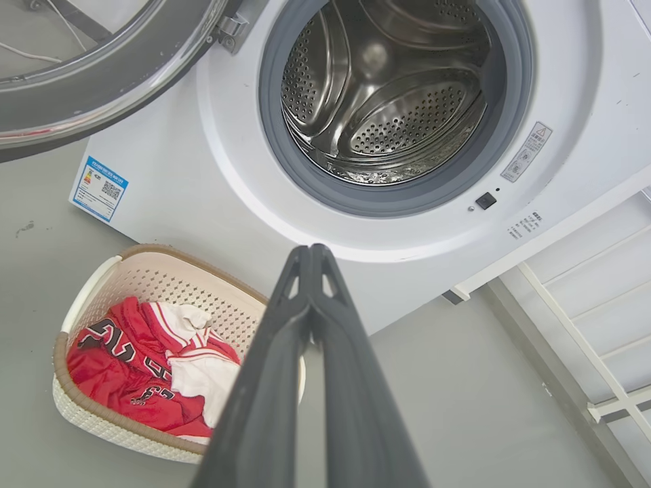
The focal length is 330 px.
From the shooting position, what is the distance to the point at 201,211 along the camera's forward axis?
541mm

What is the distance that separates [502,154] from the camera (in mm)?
459

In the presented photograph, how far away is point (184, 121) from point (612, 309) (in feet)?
6.724

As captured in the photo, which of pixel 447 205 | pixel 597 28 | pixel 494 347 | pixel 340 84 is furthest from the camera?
pixel 494 347

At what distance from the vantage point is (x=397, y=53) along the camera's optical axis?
0.718 metres

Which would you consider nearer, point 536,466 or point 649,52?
point 649,52

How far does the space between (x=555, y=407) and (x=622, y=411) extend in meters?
0.458

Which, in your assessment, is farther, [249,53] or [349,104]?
[349,104]

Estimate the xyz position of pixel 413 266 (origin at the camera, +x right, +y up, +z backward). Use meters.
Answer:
(0.148, -0.039, -0.571)

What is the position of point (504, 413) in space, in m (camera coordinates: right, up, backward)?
(0.615, -0.586, -1.157)

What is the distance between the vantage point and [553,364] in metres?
1.721

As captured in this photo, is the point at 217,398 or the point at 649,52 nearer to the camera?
the point at 649,52

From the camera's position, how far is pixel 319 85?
0.774m

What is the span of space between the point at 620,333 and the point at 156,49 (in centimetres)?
214.9

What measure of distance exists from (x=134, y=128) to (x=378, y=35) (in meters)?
0.535

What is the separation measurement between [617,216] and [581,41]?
66.11 inches

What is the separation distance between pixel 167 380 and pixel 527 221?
0.584 meters

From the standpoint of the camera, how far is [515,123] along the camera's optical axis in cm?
43.2

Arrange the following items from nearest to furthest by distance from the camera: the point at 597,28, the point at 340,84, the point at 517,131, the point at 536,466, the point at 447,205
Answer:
1. the point at 597,28
2. the point at 517,131
3. the point at 447,205
4. the point at 340,84
5. the point at 536,466

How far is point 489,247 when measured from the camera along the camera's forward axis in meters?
0.530

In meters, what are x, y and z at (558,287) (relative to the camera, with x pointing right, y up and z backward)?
(1.248, -0.232, -1.798)

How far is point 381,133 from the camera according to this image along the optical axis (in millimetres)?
823

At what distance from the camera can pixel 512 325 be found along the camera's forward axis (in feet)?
5.662
